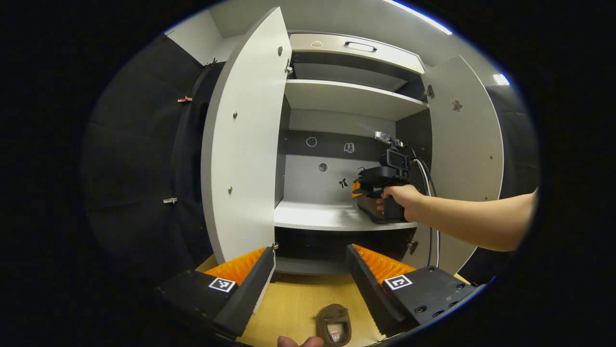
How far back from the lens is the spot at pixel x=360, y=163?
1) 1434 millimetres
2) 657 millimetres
2
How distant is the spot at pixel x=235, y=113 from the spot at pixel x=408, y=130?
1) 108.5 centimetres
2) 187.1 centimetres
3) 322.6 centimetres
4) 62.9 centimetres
4
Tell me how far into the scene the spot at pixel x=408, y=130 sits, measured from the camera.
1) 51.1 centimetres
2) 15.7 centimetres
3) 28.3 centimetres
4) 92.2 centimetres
1
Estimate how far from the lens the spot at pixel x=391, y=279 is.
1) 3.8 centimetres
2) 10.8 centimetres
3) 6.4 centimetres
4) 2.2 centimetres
3
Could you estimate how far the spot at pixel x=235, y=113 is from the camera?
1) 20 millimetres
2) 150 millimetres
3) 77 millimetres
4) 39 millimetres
2
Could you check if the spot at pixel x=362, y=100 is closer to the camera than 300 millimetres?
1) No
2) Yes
1
